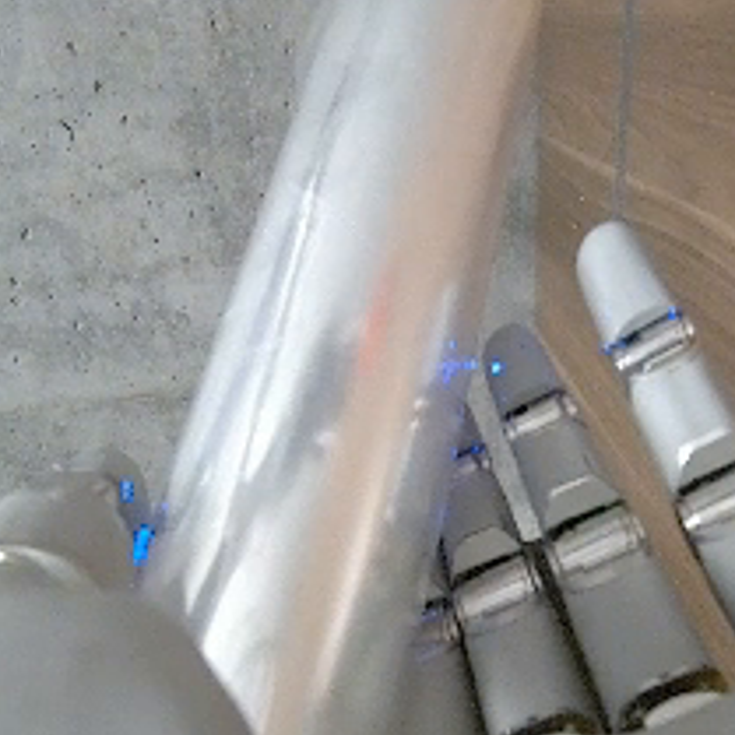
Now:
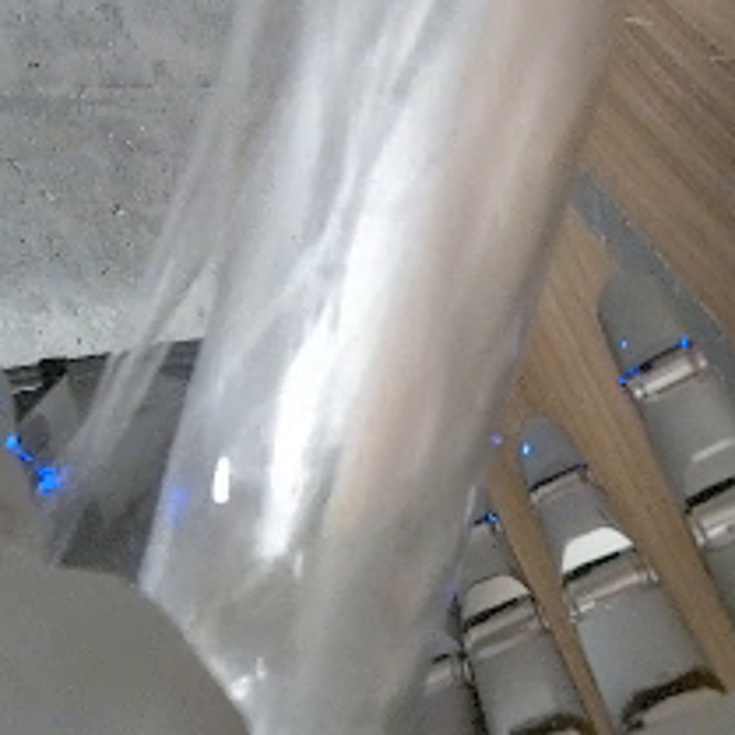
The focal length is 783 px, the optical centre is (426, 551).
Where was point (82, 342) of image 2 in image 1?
hidden
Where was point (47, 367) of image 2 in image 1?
hidden
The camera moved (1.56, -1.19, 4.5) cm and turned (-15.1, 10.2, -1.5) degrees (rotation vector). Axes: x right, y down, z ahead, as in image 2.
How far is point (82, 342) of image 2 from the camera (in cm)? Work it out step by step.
Same point in image 1: hidden, so can't triangulate
Depth ≈ 77.7 cm
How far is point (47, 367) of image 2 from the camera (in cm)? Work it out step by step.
Same point in image 1: hidden, so can't triangulate
Depth ≈ 73.4 cm
